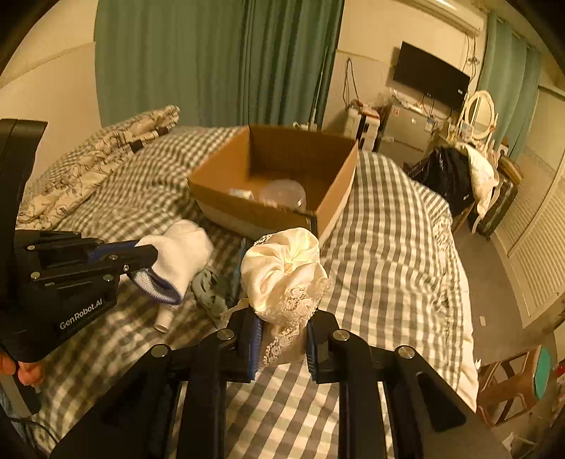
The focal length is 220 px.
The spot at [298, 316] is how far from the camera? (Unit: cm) approximately 8.7 cm
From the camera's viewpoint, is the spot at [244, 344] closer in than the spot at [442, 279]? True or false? true
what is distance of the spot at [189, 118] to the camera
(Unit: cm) approximately 132.6 cm
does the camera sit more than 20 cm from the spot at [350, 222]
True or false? true
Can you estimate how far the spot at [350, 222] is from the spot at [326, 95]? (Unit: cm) approximately 195.3 cm
